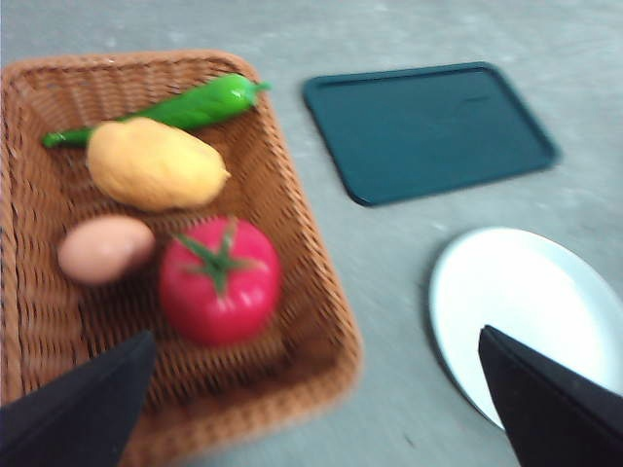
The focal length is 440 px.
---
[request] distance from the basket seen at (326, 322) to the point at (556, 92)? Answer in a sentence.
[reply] The Euclidean distance from the basket seen at (326, 322) to the point at (556, 92) measures 18.9 inches.
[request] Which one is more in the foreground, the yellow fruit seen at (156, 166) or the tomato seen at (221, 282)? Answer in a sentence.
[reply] Of the tomato seen at (221, 282) and the yellow fruit seen at (156, 166), the one nearer the lens is the tomato.
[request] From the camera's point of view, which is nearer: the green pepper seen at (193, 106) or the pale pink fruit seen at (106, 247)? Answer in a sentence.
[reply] Of the green pepper seen at (193, 106) and the pale pink fruit seen at (106, 247), the camera is closer to the pale pink fruit.
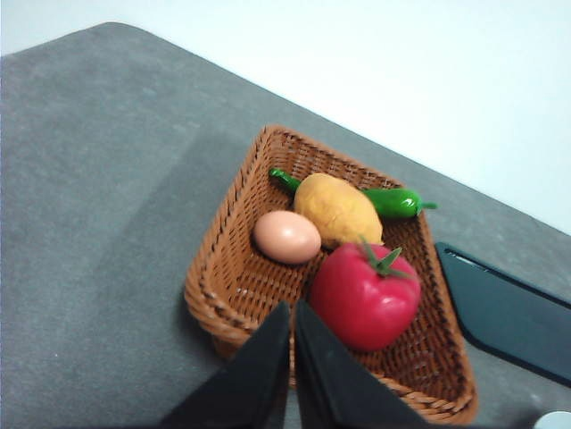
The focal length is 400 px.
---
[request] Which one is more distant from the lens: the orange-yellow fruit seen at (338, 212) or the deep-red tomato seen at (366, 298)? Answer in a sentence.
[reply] From the camera's viewpoint, the farther of the orange-yellow fruit seen at (338, 212) and the deep-red tomato seen at (366, 298) is the orange-yellow fruit.
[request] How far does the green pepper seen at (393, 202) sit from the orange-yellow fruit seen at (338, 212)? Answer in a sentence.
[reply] The Euclidean distance from the orange-yellow fruit seen at (338, 212) to the green pepper seen at (393, 202) measures 3.4 inches.
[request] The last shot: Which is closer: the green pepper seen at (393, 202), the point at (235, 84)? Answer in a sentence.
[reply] The green pepper seen at (393, 202) and the point at (235, 84) differ in depth, and the closer of them is the green pepper seen at (393, 202).
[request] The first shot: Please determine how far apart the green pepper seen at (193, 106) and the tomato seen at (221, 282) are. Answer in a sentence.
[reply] The distance from the green pepper seen at (193, 106) to the tomato seen at (221, 282) is 6.4 inches.
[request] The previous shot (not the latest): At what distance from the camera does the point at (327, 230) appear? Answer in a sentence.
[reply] The distance between the lens and the point at (327, 230) is 15.4 inches.
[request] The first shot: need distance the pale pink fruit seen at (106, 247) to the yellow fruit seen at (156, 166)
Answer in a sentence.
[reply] The segment joining the pale pink fruit seen at (106, 247) and the yellow fruit seen at (156, 166) has a length of 2.5 inches.
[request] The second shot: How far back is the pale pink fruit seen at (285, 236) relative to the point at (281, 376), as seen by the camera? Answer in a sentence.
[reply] The range offset of the pale pink fruit seen at (285, 236) beyond the point at (281, 376) is 9.1 inches.
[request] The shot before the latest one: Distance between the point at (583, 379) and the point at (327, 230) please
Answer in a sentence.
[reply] The estimated distance from the point at (327, 230) to the point at (583, 379) is 12.0 inches.
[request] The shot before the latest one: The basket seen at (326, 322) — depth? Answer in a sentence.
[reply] As far as I can tell, the basket seen at (326, 322) is 11.4 inches from the camera.
